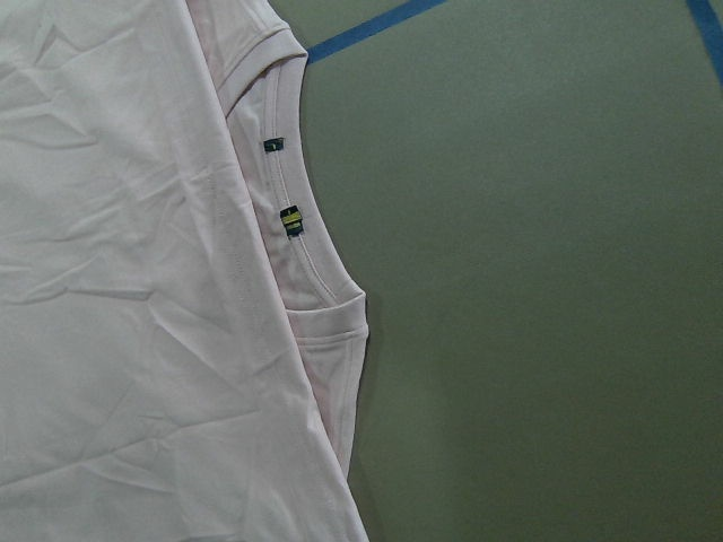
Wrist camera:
Let me know whether the point at x=659, y=439 is farther from the camera than 18 in.
no
Need to know the nearer one: the point at x=442, y=139 or the point at x=85, y=363. Use a full sentence.
In this photo, of the point at x=442, y=139 and the point at x=85, y=363, the one closer to the camera is the point at x=442, y=139.
Quick one: depth of the point at x=463, y=338 in inches? No need to be exact. Use a full sentence.
The estimated depth of the point at x=463, y=338 from the camera is 11 in.
Compare the point at x=644, y=124 with the point at x=142, y=262: which one is closer to the camera? Use a full sentence.
When the point at x=644, y=124 and the point at x=142, y=262 are compared by distance to the camera, the closer is the point at x=644, y=124.
